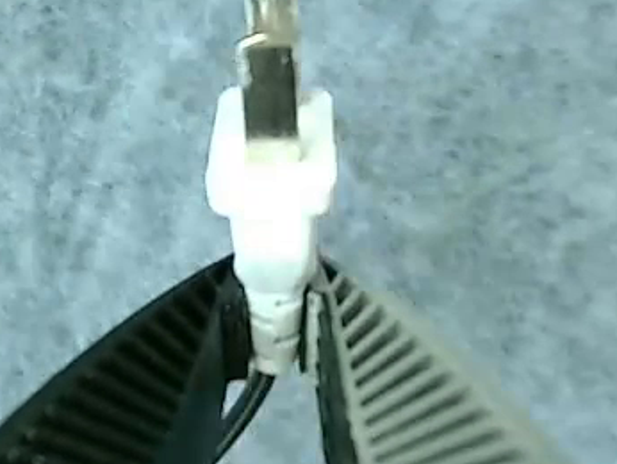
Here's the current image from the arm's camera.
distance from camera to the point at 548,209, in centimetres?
15.6 centimetres
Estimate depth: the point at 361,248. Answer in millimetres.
159 millimetres
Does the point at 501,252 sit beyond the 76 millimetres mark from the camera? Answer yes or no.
yes
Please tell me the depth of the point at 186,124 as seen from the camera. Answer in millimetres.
143 millimetres
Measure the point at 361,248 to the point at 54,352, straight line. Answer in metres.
0.067 metres
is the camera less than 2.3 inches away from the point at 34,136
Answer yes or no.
no
